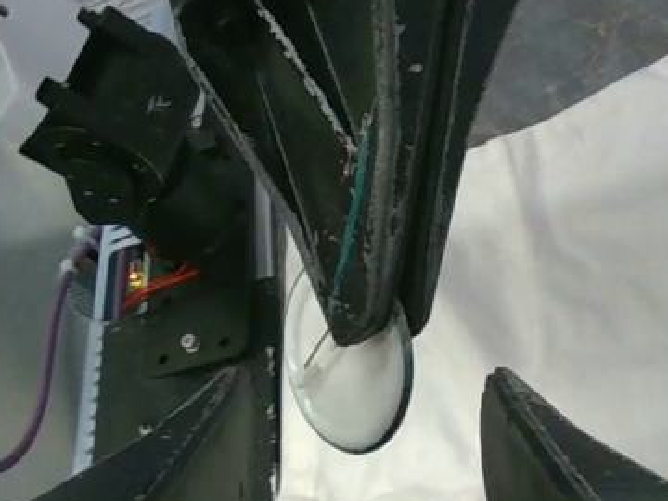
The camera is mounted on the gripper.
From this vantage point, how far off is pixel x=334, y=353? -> 16.3 cm
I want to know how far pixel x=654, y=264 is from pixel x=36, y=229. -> 42.5 cm
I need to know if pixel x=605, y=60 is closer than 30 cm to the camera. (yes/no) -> No
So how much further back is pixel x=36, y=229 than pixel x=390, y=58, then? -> 45.1 cm
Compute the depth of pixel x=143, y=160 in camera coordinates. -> 40.6 cm
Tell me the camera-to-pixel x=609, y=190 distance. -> 41.3 cm
